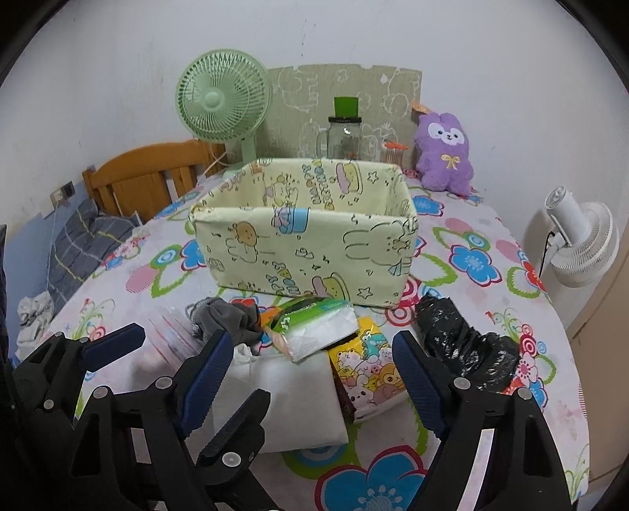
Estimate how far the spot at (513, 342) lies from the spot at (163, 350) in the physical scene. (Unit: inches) 11.5 inches.
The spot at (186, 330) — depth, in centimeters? 19.1 centimeters.
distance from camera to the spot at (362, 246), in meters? 0.180 meters.
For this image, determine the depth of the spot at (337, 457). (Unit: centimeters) 12.6 centimeters.
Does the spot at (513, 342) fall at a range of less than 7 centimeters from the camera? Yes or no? No.
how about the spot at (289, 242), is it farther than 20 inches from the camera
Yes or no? No.
